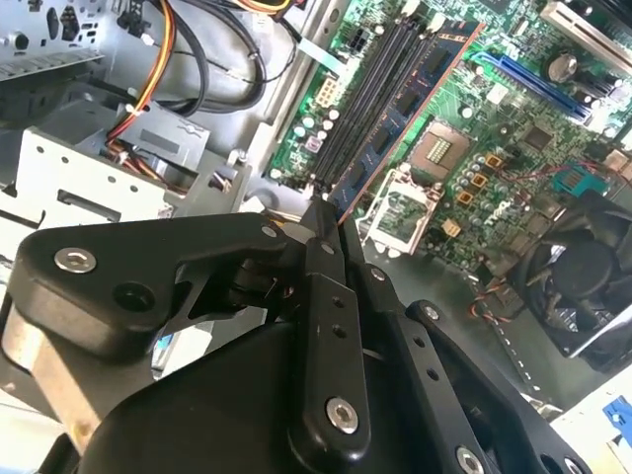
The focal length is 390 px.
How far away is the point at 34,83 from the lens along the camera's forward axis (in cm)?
20.8

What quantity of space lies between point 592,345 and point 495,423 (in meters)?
0.217

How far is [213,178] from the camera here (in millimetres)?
293

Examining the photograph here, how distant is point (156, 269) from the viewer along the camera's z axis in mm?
76

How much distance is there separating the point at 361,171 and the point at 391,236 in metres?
0.199

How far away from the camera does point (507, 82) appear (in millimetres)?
296

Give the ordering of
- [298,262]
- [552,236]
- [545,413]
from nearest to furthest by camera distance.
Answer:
[298,262] → [545,413] → [552,236]

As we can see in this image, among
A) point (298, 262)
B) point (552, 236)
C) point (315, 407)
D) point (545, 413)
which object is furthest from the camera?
point (552, 236)

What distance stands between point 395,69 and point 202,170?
6.29 inches

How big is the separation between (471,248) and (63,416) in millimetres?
365

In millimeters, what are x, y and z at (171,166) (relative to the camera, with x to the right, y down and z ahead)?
(-123, -60, 332)

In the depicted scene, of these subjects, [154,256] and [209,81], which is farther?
[209,81]

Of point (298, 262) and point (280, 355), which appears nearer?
point (280, 355)

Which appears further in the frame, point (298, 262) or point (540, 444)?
point (298, 262)

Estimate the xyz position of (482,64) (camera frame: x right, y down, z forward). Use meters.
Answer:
(0.124, -0.128, 0.288)

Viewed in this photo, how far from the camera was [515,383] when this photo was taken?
27.2 cm

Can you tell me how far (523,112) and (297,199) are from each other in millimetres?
198

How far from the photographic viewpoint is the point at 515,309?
331 mm

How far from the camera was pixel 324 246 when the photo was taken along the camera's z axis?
11.8 cm

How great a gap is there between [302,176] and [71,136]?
0.552ft

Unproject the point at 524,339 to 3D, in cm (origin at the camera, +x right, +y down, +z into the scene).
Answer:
(16.9, 8.3, 31.3)

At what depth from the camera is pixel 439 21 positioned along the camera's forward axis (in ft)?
0.845

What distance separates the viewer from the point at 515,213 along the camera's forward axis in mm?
355
